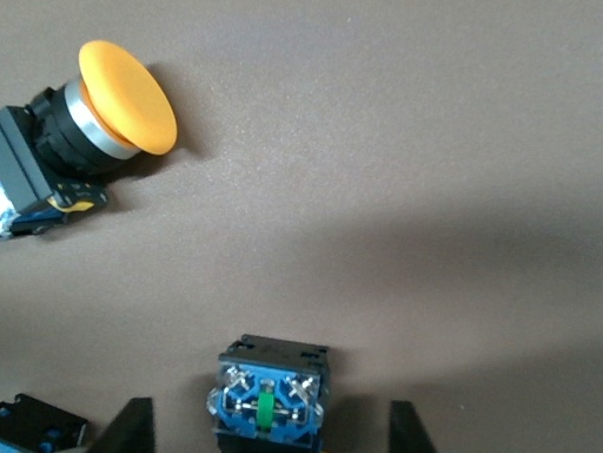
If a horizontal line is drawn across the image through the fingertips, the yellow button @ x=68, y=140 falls above it.
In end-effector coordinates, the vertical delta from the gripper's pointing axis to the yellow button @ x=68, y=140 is 9.5 cm up.
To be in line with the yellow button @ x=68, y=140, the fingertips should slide 6.3 cm to the left.
